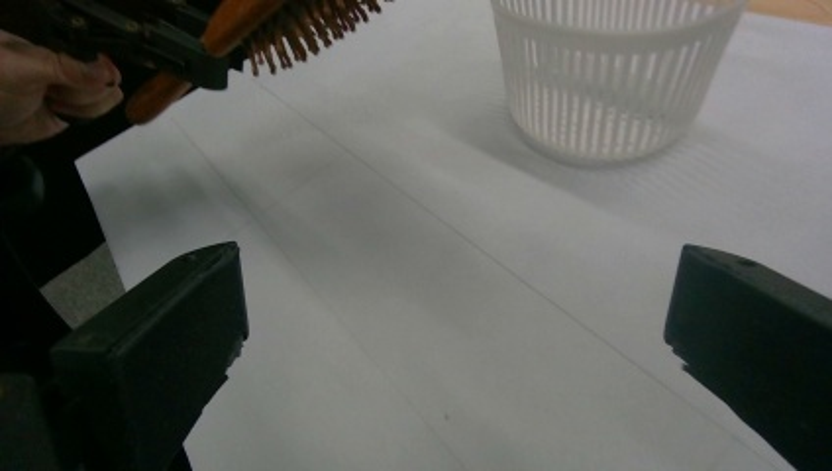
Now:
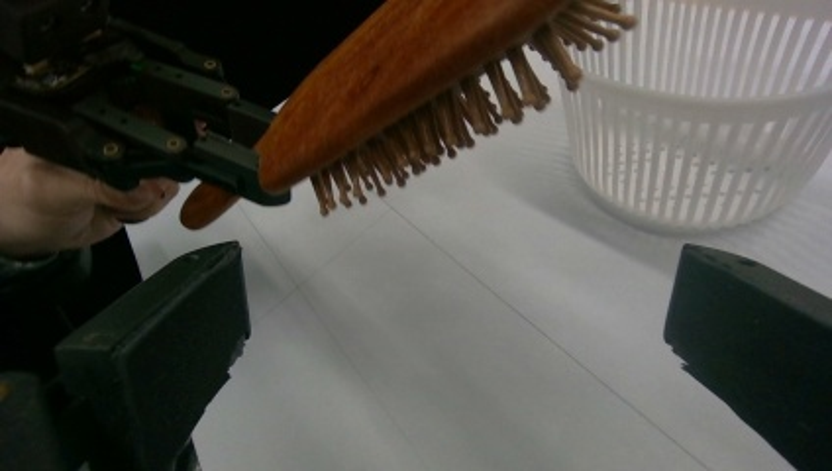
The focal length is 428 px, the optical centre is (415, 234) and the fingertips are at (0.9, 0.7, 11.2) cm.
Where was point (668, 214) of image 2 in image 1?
[582, 148]
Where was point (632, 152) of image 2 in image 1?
[552, 88]
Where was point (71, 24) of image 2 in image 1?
out of view
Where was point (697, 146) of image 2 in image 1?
[603, 79]
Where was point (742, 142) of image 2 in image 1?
[636, 74]
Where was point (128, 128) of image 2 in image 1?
[91, 9]
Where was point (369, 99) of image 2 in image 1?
out of view
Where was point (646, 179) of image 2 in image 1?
[564, 114]
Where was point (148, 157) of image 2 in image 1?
[109, 35]
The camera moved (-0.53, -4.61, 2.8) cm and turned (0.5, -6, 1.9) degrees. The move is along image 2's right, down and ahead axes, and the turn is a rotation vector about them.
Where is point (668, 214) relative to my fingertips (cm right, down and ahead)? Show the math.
Same point in image 1: (582, 148)
Lens distortion: small
Without the rotation = (582, 148) rotated by (-0.5, 6, -1.9) degrees = (633, 141)
Parallax in y = 141 - 214 = -73 px
Pixels from centre = 141 - 234 = -93 px
Depth = (focal length × move down - pixels from centre × move ahead) / parallax = (428 × (-4.61) - (-93) × 2.8) / (-73) = (-1973.08 - (-260.4)) / (-73) = -1712.68 / (-73) = 23.5 cm
Right of the camera = (x - centre x) × depth / focal length = (668 - 415) × 23.5 / 428 = 13.9 cm
Down from the camera = (y - centre y) × depth / focal length = (214 - 234) × 23.5 / 428 = -1.1 cm
From the fingertips = (right, down, depth) - fingertips = (13.9, -1.1, 23.5) - (0.9, 0.7, 11.2) = (13.0, -1.8, 12.3) cm
If I closed now, would that point be between the fingertips? no
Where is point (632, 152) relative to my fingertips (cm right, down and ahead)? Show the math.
Same point in image 1: (552, 88)
Lens distortion: small
Without the rotation = (552, 88) rotated by (-0.5, 6, -1.9) degrees = (598, 81)
Parallax in y = 81 - 152 = -71 px
Pixels from centre = 81 - 234 = -153 px
Depth = (focal length × move down - pixels from centre × move ahead) / parallax = (428 × (-4.61) - (-153) × 2.8) / (-71) = (-1973.08 - (-428.4)) / (-71) = -1544.68 / (-71) = 21.8 cm
Right of the camera = (x - centre x) × depth / focal length = (632 - 415) × 21.8 / 428 = 11.1 cm
Down from the camera = (y - centre y) × depth / focal length = (152 - 234) × 21.8 / 428 = -4.2 cm
From the fingertips = (right, down, depth) - fingertips = (11.1, -4.2, 21.8) - (0.9, 0.7, 11.2) = (10.2, -4.9, 10.6) cm
If I closed now, would that point be between the fingertips? no
